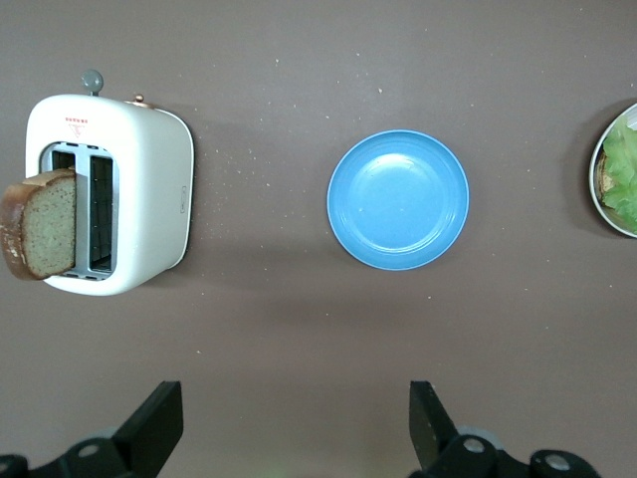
Would turning the camera right swing it away from or toward the toaster?
(A) away from
(B) toward
A
Measuring the gap starting at the toaster and ending at the gripper, which direction would the ruler point, from the camera's view, left or right?
(A) right
(B) left
A
